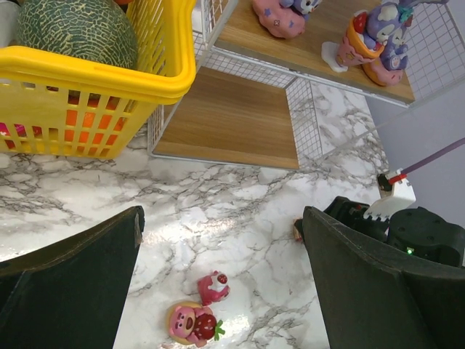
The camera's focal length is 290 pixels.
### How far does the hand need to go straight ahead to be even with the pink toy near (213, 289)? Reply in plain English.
The along-axis distance from the fingertips to the pink toy near (213, 289) works out to 4.6 cm.

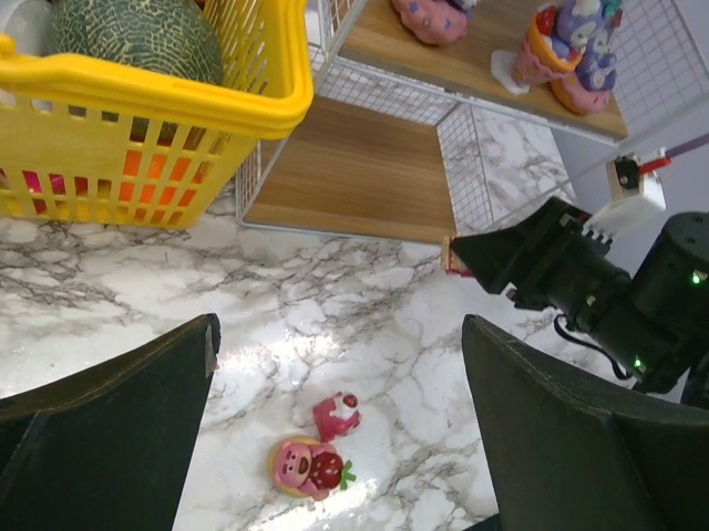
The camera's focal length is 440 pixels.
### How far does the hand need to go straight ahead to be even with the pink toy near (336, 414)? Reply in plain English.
The along-axis distance from the fingertips to the pink toy near (336, 414) works out to 7.0 cm.

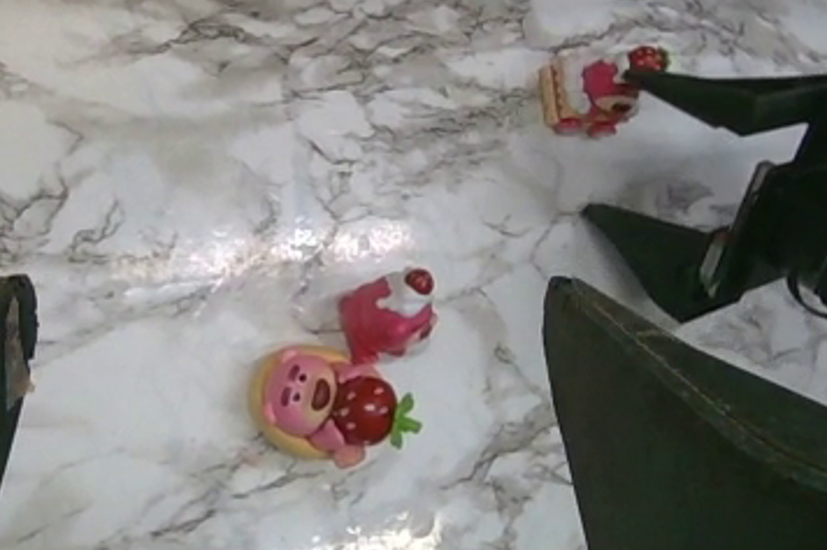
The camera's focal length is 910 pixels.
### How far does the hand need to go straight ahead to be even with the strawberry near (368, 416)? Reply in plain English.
The along-axis distance from the fingertips to the strawberry near (368, 416) works out to 9.9 cm.

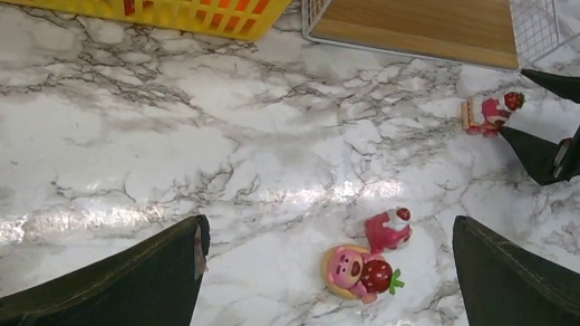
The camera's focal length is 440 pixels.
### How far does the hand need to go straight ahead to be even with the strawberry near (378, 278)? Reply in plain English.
The along-axis distance from the fingertips to the strawberry near (378, 278) works out to 10.0 cm.

